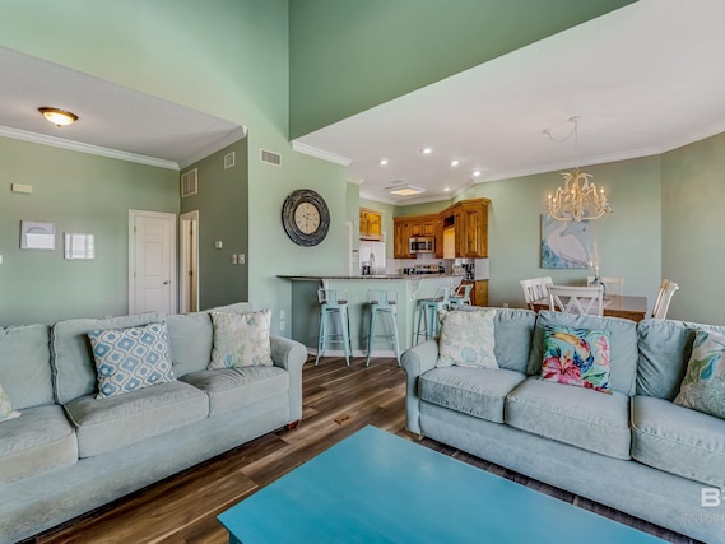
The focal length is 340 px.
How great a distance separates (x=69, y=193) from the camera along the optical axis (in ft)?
16.8

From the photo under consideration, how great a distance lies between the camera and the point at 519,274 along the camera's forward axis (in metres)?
6.19

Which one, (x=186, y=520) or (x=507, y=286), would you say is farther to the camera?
(x=507, y=286)

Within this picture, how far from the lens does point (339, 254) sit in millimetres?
5559

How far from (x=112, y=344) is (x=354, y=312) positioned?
9.03 ft

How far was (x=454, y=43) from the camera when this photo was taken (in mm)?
3056

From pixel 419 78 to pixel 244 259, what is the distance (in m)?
2.99

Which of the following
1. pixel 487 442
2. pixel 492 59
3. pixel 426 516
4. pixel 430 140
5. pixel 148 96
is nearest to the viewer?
pixel 426 516

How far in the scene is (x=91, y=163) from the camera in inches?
209

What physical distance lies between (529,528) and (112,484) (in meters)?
1.95

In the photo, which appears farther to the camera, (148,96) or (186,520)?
(148,96)

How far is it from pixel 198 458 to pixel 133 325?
950 millimetres

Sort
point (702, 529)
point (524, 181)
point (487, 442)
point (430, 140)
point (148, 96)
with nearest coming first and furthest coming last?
point (702, 529)
point (487, 442)
point (148, 96)
point (430, 140)
point (524, 181)

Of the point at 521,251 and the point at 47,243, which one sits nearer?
the point at 47,243

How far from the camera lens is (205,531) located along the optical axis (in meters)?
1.64

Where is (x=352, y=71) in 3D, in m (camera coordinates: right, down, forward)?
(-0.10, -2.30, 3.96)

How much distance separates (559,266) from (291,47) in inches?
211

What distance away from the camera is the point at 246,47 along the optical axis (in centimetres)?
441

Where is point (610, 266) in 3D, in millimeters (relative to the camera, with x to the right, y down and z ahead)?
(3945, -81, 5245)

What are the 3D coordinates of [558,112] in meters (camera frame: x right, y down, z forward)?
(2.19, -1.77, 3.71)

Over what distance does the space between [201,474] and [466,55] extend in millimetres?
3720

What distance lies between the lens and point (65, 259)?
5113mm

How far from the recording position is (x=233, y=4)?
427 cm
